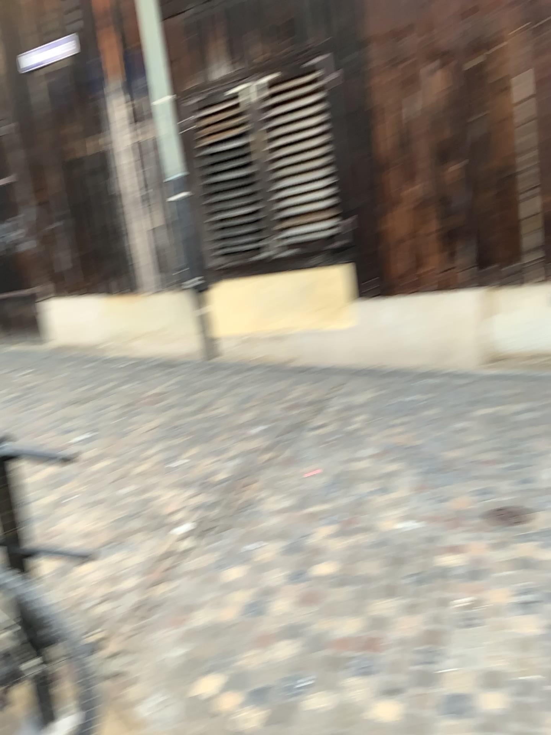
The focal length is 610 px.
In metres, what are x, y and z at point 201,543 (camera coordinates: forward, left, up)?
(3.09, 0.38, -0.89)

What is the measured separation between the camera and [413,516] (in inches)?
121

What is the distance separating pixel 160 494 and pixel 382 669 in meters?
1.91

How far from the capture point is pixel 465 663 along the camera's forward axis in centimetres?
206

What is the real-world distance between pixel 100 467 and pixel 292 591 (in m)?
1.96

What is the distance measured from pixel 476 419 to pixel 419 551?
5.84 feet

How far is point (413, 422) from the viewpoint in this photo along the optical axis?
4441mm

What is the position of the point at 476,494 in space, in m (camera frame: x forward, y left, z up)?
(3.23, -1.05, -0.68)

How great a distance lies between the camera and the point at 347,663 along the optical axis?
84.2 inches

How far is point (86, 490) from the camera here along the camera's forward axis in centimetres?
373

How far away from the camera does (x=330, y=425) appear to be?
4613 millimetres

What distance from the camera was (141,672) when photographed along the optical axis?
2.24m

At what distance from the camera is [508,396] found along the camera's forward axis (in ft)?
15.4

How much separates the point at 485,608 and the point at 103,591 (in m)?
1.61

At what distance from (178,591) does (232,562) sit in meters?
0.30

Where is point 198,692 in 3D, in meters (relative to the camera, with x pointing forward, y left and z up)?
(2.11, 0.27, -1.12)

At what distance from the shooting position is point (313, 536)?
303 cm
